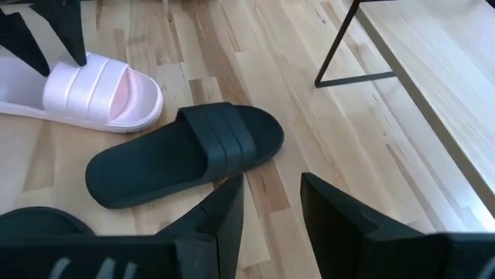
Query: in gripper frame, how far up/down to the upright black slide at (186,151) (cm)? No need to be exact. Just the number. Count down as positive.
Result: 6
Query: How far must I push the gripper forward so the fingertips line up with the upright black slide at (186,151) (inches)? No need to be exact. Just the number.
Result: 7
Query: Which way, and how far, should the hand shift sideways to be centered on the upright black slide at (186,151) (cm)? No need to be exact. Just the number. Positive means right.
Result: -9
